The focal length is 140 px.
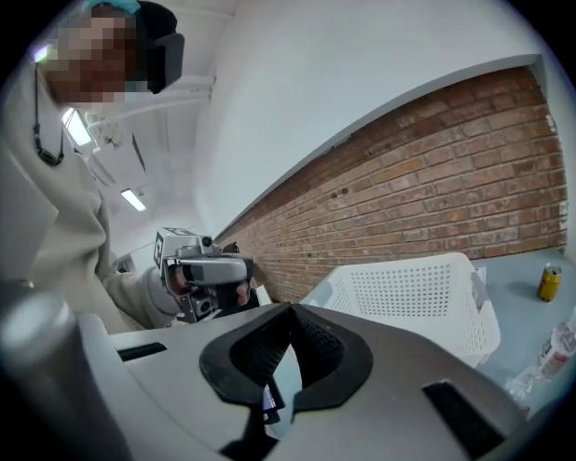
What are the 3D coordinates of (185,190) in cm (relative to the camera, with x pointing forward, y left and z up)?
(347.9, 295.5, 116.5)

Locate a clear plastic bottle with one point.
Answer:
(560, 344)

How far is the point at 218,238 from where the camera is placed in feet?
11.296

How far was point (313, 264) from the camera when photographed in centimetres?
115.0

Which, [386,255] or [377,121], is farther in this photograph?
[386,255]

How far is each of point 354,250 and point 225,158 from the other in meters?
1.496

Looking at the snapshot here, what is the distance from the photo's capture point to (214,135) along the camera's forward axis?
4.439ft

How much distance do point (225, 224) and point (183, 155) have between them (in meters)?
1.767

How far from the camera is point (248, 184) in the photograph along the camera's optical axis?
1178 mm

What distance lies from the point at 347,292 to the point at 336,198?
534mm

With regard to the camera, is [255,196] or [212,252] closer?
[212,252]

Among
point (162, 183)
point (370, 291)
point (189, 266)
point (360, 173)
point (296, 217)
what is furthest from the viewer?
point (162, 183)

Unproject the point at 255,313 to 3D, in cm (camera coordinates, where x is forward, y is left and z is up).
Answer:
(9.1, 2.3, -5.9)

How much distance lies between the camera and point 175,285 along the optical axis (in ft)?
0.584

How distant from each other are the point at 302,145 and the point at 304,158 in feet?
0.222

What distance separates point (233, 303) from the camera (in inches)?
7.81

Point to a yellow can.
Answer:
(548, 282)

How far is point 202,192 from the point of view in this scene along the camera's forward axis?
8.652 feet

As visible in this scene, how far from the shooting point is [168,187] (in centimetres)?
292.6
